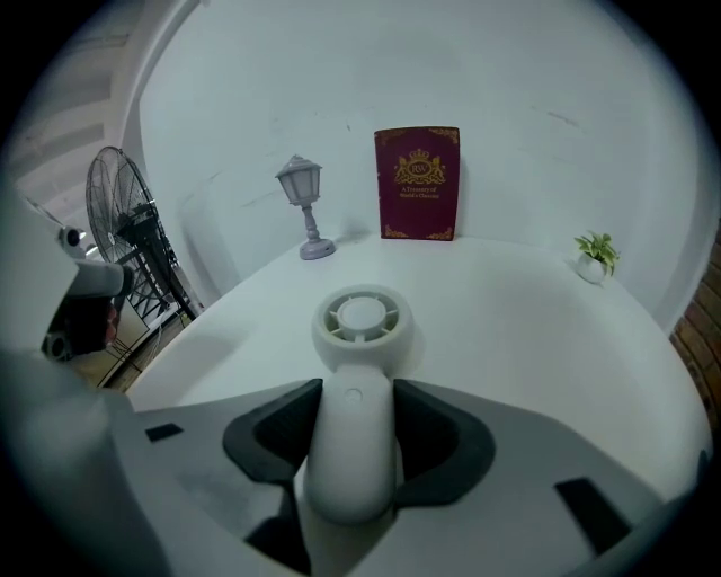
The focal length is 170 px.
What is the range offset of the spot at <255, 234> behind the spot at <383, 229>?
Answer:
approx. 18.0 cm
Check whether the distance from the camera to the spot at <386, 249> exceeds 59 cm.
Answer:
no
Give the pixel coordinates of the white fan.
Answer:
<362, 318>
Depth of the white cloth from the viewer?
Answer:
no white cloth in this image
